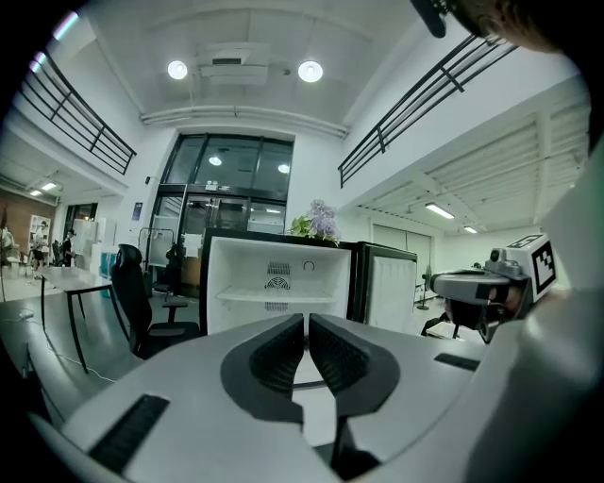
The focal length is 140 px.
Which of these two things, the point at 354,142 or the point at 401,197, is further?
the point at 354,142

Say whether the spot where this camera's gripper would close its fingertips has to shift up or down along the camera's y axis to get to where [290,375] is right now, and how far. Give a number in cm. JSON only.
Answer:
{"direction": "down", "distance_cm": 4.2}

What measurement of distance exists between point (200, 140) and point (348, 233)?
190.63 inches

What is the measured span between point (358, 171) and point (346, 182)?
0.47 meters

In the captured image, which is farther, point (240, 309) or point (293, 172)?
point (293, 172)

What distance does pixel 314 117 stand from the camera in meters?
3.11

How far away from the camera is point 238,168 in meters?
3.22

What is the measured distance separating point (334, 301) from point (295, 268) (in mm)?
209

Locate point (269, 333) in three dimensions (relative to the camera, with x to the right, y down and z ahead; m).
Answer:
(-0.021, 0.054, 0.076)

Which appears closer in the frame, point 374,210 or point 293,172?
point 293,172

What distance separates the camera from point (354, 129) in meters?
3.00

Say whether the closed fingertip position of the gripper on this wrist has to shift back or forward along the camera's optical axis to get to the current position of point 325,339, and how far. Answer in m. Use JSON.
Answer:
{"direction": "back", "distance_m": 0.024}

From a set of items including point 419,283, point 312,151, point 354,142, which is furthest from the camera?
point 419,283

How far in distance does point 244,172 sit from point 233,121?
1559 mm

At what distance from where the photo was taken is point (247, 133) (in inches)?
126.89

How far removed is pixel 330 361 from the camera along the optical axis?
7.8cm

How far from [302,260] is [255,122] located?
4348mm

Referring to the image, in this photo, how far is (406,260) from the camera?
495 mm

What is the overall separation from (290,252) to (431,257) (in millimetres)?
5790

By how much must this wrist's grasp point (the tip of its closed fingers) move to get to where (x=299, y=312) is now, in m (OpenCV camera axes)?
(-0.026, 0.234, 0.443)

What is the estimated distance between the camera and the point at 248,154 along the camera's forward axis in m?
3.32

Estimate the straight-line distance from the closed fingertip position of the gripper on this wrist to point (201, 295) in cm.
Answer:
33.3

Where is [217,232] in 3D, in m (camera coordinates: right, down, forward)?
(-0.215, -0.026, 0.324)

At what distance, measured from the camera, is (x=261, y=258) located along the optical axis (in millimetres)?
537

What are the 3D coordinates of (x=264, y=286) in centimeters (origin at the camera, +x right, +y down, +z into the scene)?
(-15.2, 16.8, 52.9)

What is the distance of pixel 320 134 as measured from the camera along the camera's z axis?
348.0 cm

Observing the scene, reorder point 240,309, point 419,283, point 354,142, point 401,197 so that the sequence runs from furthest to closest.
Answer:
point 419,283, point 354,142, point 401,197, point 240,309
